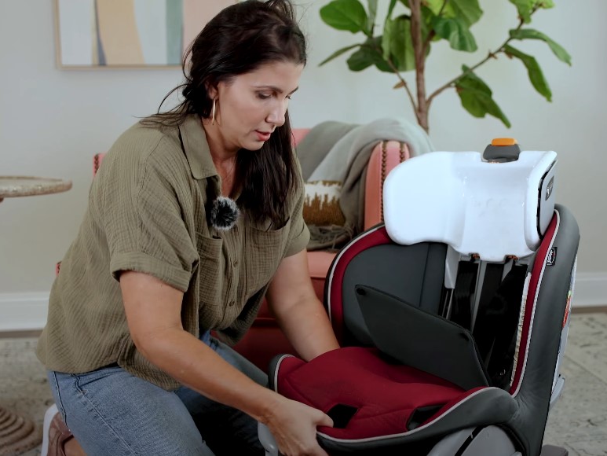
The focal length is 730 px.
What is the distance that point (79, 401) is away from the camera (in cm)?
117

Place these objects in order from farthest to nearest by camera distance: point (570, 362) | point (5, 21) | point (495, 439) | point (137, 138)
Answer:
1. point (5, 21)
2. point (570, 362)
3. point (137, 138)
4. point (495, 439)

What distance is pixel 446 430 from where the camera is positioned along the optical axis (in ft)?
2.90

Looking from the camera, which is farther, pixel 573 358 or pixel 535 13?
pixel 535 13

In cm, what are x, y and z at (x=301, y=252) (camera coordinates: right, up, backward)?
(0, -5, -140)

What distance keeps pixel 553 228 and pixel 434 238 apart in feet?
0.73

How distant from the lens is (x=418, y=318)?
1.00 metres

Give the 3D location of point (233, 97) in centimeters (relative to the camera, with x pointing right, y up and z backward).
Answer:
(-11, 20, -111)

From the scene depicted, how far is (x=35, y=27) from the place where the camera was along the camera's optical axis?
2929mm

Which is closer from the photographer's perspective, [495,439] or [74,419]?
[495,439]

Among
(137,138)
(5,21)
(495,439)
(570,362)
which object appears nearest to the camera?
(495,439)

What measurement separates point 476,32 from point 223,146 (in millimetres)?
2177

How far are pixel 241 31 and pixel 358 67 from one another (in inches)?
66.5

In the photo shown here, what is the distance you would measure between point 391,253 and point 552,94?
2.20 meters

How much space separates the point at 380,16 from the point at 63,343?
7.28ft

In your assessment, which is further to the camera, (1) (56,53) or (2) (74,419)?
(1) (56,53)

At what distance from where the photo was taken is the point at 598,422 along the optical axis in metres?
1.98

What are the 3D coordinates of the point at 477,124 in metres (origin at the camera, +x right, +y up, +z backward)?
(0.75, 0.45, -3.16)

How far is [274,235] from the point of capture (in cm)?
130

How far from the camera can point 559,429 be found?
1.93 m

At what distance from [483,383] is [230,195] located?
53cm

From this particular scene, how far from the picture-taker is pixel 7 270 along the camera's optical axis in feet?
10.1

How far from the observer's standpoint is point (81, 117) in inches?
118
